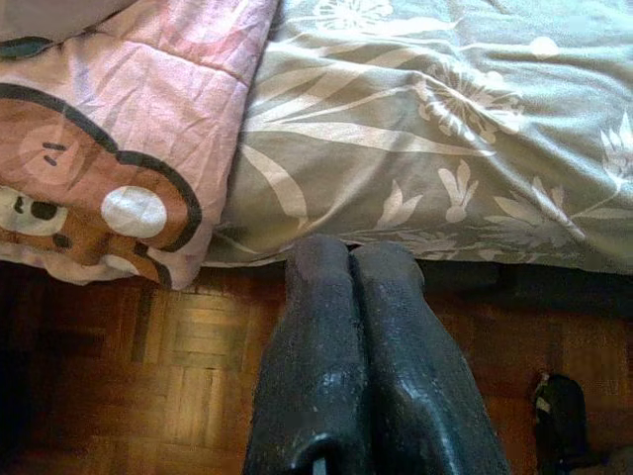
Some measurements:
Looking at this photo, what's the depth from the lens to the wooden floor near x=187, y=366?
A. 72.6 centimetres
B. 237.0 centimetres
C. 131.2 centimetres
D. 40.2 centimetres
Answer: A
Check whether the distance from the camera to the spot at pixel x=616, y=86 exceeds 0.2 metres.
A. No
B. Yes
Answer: B
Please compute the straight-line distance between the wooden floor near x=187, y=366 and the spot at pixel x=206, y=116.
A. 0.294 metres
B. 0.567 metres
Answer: B
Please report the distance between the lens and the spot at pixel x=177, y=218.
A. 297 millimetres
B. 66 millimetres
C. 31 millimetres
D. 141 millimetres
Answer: A
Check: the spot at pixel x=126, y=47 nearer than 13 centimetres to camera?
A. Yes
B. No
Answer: B
